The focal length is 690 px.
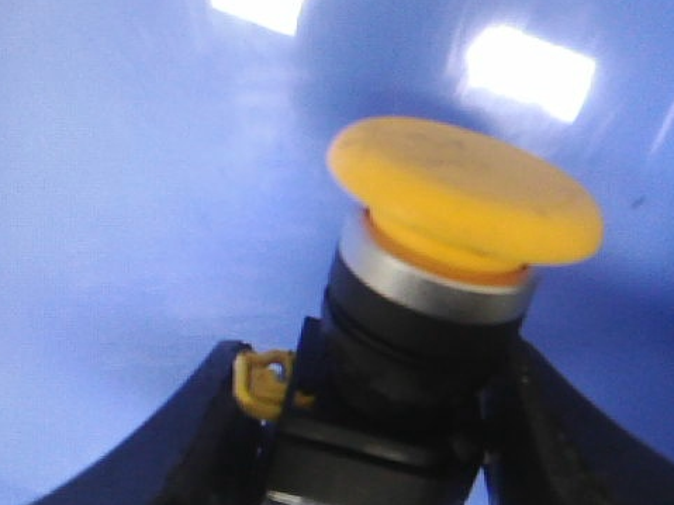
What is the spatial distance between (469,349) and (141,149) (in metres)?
0.09

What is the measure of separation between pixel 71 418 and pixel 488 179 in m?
0.13

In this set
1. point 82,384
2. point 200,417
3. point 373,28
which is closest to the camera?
point 200,417

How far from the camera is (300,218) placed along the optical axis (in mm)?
156

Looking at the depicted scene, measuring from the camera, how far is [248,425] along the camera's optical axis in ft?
0.37

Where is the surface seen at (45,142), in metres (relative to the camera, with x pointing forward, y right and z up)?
(0.157, -0.065, 0.025)

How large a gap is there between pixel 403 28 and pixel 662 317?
8.7 centimetres

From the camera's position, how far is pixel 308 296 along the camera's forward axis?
0.16 metres

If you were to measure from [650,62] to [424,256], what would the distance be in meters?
0.07

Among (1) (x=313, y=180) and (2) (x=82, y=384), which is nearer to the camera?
(1) (x=313, y=180)

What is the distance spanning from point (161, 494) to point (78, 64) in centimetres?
10.5

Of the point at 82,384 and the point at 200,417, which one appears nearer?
the point at 200,417

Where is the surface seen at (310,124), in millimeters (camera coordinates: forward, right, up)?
(149, -6, 28)

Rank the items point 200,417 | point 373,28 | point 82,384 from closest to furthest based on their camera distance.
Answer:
point 200,417, point 373,28, point 82,384

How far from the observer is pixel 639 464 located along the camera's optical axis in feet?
0.27

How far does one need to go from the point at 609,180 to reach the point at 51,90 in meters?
0.12

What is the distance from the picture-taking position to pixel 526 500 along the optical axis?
9.8cm

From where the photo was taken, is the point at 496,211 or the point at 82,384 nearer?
the point at 496,211

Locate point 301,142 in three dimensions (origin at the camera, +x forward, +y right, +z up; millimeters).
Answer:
(151, -8, 24)

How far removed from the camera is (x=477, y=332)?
0.10 meters

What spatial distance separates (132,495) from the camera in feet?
0.25

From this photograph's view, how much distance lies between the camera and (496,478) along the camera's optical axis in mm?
113

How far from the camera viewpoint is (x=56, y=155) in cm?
15.8
